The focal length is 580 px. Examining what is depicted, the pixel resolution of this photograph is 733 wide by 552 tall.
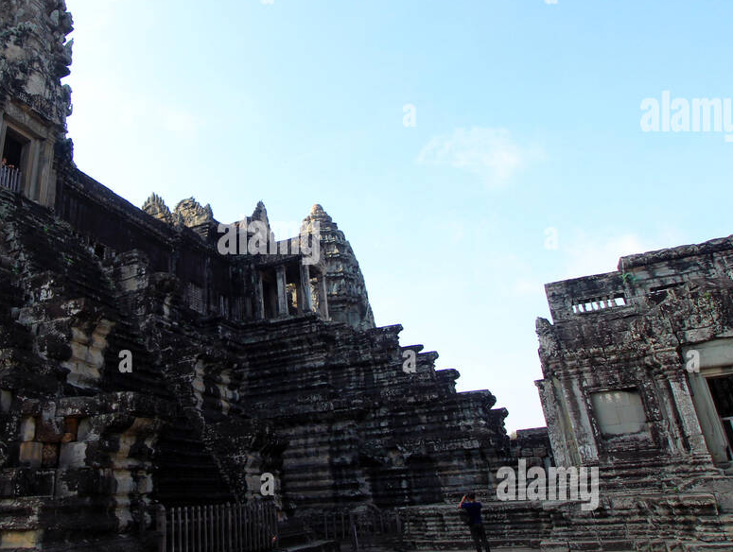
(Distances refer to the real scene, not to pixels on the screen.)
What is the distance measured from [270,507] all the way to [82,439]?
3955 millimetres

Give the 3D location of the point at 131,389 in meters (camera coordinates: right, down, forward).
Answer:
(-4.19, 2.04, 9.67)

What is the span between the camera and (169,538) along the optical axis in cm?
697

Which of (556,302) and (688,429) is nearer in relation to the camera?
(688,429)

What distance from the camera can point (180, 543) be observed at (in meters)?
7.15

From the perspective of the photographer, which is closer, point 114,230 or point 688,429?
point 688,429

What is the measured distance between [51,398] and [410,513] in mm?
10422

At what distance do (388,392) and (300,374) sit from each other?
3.56m

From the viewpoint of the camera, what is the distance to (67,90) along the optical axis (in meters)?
16.5

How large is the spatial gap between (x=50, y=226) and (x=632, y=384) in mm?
15278

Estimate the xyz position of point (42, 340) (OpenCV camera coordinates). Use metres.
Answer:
(-4.81, 0.97, 7.84)

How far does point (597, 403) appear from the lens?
662 inches

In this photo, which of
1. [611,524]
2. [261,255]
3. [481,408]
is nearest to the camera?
[611,524]

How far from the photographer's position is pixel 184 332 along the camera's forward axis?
574 inches

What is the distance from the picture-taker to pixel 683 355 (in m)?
16.0

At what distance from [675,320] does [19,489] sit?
15.6 meters

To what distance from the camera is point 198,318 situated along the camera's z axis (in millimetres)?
20589

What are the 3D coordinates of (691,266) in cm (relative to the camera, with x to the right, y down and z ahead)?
(1015, -28, 2052)

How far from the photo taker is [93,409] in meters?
6.63

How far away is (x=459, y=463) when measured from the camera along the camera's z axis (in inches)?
727

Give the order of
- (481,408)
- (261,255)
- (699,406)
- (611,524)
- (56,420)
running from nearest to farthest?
1. (56,420)
2. (611,524)
3. (699,406)
4. (481,408)
5. (261,255)

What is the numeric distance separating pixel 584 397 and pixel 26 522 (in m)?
14.7
